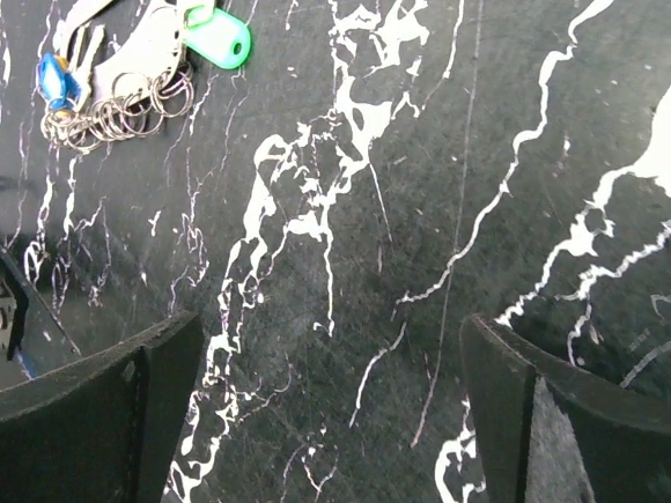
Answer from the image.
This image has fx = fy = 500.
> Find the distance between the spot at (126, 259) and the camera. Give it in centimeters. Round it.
about 31 cm
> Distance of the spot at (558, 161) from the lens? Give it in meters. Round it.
about 0.15 m
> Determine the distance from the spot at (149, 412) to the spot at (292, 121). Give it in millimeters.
about 148 mm
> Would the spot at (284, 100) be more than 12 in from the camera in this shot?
no
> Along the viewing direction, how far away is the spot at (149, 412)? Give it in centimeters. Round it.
about 10 cm
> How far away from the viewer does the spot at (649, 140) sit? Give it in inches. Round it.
about 5 in
